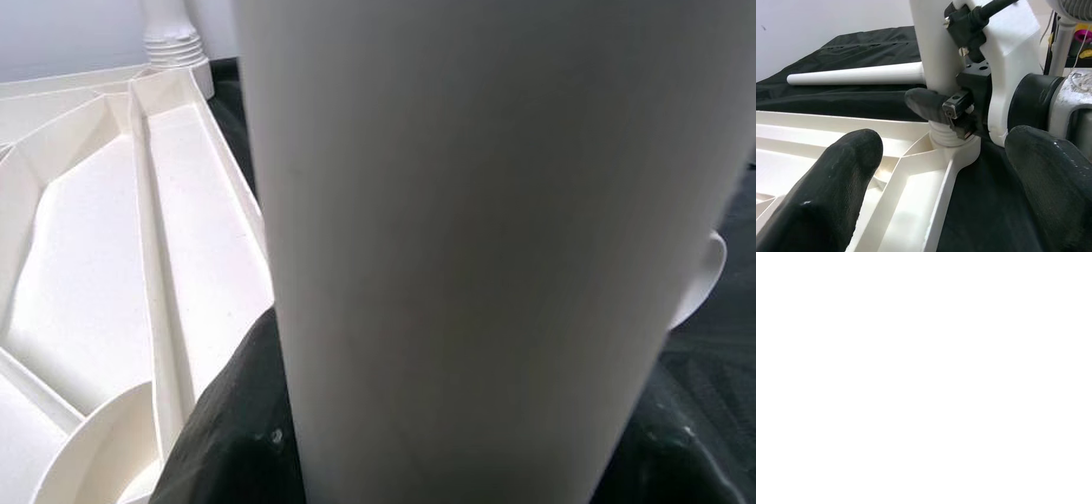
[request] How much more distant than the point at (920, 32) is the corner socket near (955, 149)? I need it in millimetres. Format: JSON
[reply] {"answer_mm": 64}
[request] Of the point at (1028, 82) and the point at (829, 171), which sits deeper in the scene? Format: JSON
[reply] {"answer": "point at (1028, 82)"}
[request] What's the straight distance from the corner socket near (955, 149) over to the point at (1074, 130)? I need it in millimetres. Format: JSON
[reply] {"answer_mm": 112}
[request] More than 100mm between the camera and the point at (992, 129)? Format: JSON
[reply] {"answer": true}
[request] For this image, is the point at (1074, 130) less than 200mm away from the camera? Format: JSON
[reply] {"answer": true}
